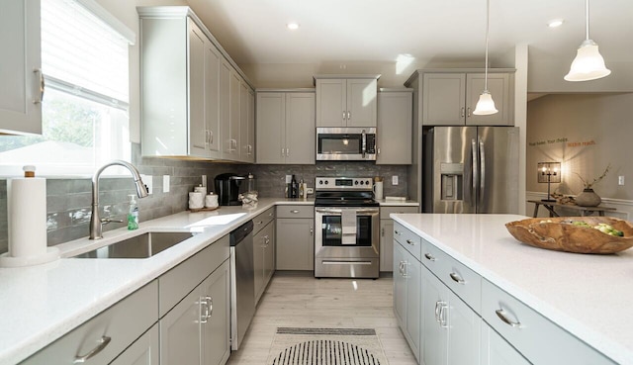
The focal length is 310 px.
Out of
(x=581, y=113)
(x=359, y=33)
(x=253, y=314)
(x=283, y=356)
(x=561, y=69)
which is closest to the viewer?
(x=283, y=356)

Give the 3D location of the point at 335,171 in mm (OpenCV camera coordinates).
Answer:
(261, -147, 4203)

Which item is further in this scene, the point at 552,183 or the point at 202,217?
the point at 552,183

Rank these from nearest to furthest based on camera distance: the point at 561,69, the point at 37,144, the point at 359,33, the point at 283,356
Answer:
the point at 37,144 → the point at 283,356 → the point at 359,33 → the point at 561,69

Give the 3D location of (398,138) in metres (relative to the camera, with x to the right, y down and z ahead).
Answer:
(1.02, -0.54, 3.89)

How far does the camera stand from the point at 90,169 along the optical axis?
1734mm

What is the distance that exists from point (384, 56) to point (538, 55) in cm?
190

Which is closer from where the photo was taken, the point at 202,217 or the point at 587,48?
the point at 587,48

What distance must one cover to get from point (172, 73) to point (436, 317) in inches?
85.5

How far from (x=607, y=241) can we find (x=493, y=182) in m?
2.43

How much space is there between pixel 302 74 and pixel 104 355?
12.9ft

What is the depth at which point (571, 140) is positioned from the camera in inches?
217

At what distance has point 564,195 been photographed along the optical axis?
5.68 metres

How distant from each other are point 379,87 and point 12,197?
391 cm

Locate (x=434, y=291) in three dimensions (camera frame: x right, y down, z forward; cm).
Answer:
(61, 57, 162)

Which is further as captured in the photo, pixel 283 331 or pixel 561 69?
pixel 561 69

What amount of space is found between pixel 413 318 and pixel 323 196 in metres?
2.23

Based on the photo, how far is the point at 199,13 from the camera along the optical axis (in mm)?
2852

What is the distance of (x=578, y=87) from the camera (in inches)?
158

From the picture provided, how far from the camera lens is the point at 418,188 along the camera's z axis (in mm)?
3664

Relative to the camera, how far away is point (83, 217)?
5.18 feet

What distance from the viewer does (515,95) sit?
3.57 meters

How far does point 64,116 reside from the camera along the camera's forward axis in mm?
1584
